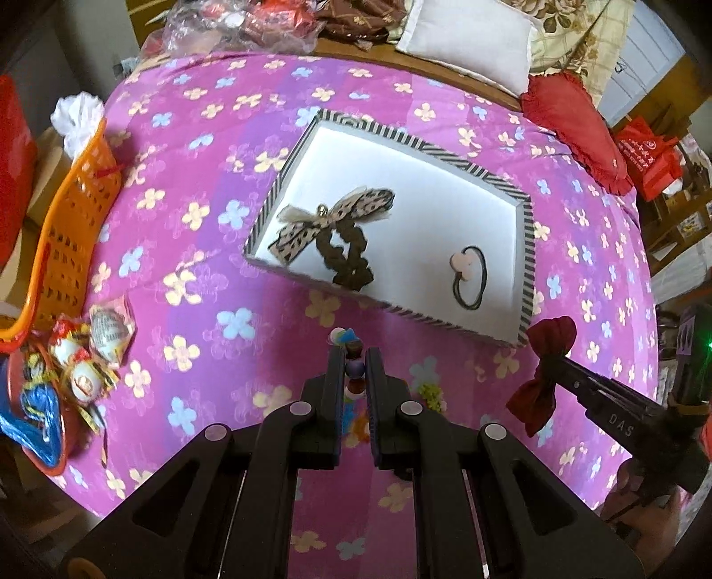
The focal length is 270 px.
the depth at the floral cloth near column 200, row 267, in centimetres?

26.4 centimeters

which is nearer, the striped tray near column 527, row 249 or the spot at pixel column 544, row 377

the spot at pixel column 544, row 377

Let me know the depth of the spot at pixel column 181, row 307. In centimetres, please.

25.9 centimeters

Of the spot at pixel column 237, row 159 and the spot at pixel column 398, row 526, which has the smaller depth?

the spot at pixel column 398, row 526

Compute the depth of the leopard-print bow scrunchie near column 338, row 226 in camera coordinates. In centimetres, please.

28.8 centimeters

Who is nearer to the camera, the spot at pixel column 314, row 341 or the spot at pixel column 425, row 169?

the spot at pixel column 314, row 341

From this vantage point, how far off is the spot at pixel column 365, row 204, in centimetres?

27.3 centimeters

